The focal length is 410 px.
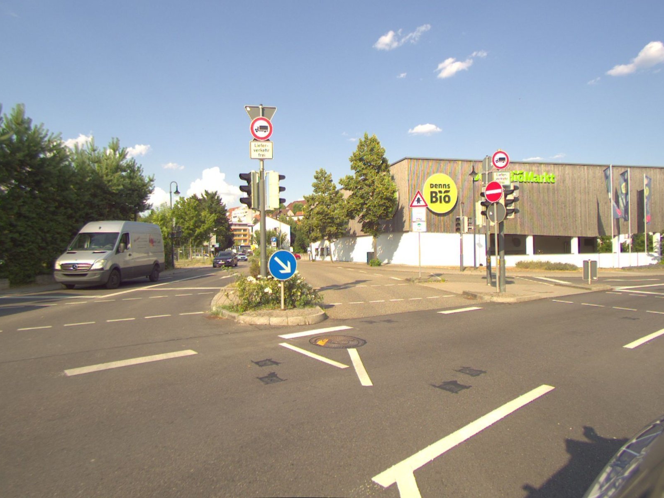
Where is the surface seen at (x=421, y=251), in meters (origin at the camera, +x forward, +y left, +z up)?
(32.39, -6.87, -0.18)

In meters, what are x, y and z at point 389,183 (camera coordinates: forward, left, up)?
(29.33, -4.00, 4.42)

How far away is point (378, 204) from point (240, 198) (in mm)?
20871

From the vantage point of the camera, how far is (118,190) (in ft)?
71.2

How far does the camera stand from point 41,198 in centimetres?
1669

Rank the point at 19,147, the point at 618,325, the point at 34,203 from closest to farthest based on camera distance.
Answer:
the point at 618,325 → the point at 19,147 → the point at 34,203

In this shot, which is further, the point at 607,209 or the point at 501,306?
the point at 607,209

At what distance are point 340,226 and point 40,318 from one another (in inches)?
1349

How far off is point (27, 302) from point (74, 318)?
417 centimetres

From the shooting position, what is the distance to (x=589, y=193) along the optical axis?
3686 centimetres

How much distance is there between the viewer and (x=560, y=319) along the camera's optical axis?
8.99 metres

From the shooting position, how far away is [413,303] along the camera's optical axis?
10902 mm

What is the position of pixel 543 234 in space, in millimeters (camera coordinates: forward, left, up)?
(43250, -21259, 1459)

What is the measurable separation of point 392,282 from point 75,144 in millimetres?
16911

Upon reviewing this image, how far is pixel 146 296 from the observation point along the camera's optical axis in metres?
11.9

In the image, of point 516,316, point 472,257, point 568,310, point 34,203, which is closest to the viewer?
point 516,316

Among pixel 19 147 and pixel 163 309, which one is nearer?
pixel 163 309

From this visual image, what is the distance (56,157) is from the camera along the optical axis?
53.6ft

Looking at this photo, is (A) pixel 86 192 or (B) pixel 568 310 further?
(A) pixel 86 192

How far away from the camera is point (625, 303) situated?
460 inches

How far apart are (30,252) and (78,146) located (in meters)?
6.69

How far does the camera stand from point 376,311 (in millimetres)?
9328

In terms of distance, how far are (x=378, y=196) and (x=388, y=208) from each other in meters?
1.72
